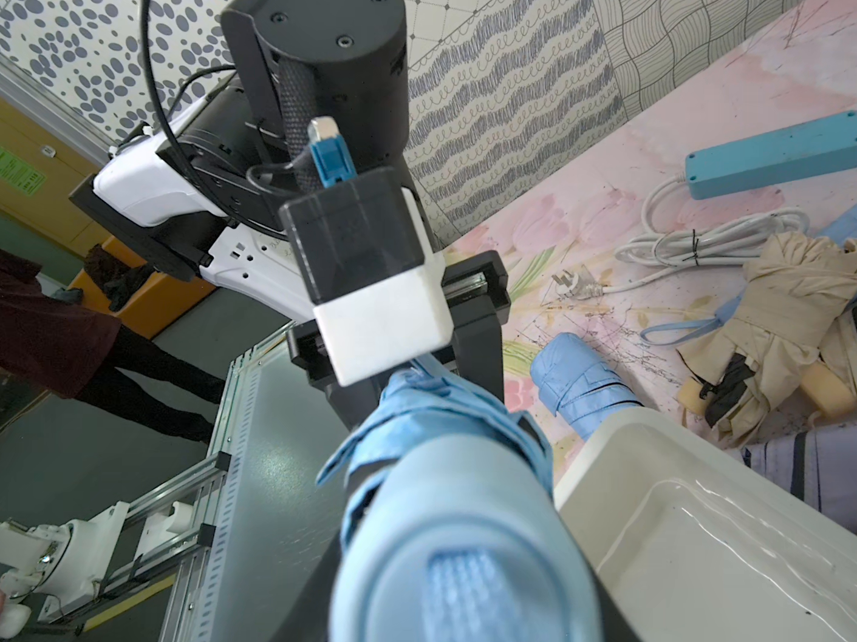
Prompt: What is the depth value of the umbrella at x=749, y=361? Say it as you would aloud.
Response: thirty-three centimetres

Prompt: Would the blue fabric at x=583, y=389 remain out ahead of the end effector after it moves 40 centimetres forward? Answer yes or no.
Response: no

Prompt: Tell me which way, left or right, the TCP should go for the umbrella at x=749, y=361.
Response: right

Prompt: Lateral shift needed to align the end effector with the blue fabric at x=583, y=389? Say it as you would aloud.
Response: right: fourteen centimetres

